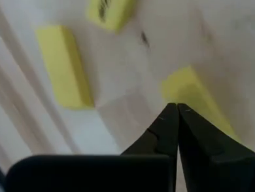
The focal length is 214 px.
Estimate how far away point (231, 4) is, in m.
0.102
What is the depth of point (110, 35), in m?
0.128
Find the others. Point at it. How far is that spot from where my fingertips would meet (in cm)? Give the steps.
Where the fingertips would meet: at (177, 112), depth ≈ 10.9 cm
Others: at (65, 64), depth ≈ 13.1 cm
Ahead = object depth - fingertip depth = 13.1 - 10.9 = 2.2 cm
Right of the fingertips ≈ -6.7 cm
Down from the fingertips ≈ -2.5 cm
Distance = sqrt(ahead^2 + right^2 + down^2) = sqrt(2.2^2 + (-6.7)^2 + (-2.5)^2) = 7.5 cm
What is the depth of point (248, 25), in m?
0.103
